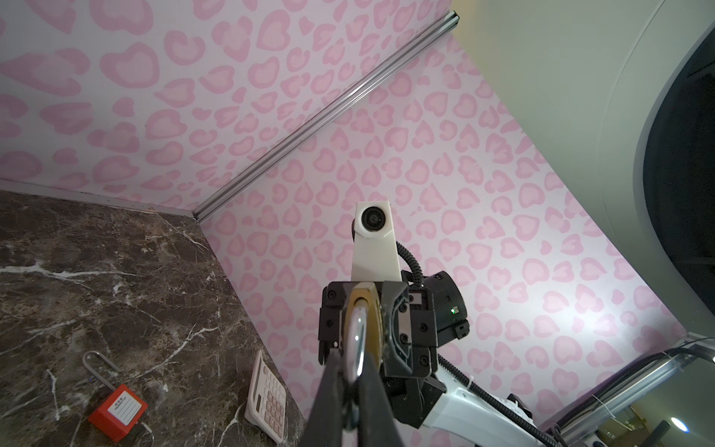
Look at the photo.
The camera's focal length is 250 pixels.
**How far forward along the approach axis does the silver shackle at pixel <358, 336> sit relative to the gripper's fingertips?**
1 cm

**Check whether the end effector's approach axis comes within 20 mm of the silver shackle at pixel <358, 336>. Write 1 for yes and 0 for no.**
1

